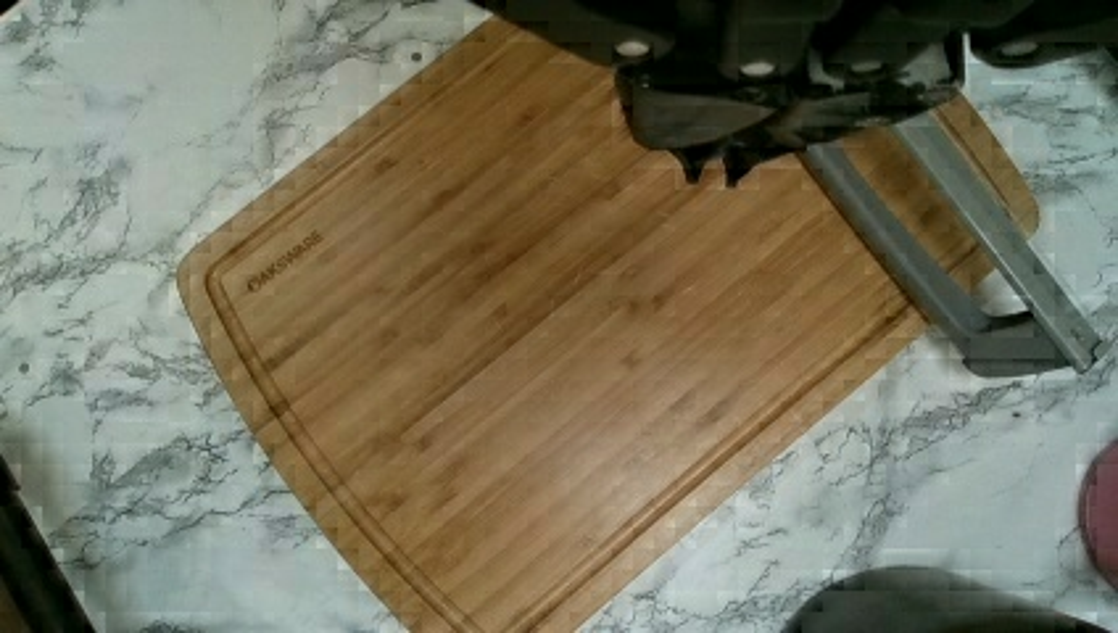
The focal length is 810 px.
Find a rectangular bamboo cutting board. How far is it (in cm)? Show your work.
Location: (555, 344)
Endpoints: (374, 109), (697, 520)
Apparent span = sqrt((697 - 374)^2 + (520 - 109)^2) = 523 px
Physical span: about 28.8 cm
Distance = focal length * physical span / apparent span = 810 * 28.8 / 523 = 44.6 cm
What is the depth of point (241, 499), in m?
0.439
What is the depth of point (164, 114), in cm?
46.7
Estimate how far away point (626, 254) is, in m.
0.451
